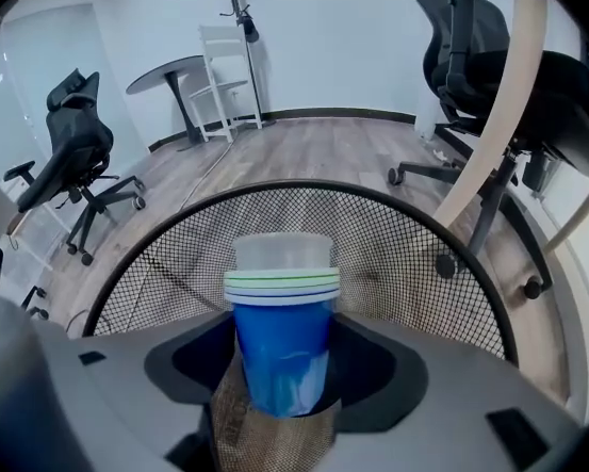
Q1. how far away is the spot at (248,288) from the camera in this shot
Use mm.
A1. 67

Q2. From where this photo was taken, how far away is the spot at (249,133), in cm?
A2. 120.2

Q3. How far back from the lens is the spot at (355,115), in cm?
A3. 133.0

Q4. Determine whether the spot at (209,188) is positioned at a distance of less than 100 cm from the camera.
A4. yes

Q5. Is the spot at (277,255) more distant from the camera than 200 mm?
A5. no

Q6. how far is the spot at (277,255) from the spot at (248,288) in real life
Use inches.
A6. 0.8

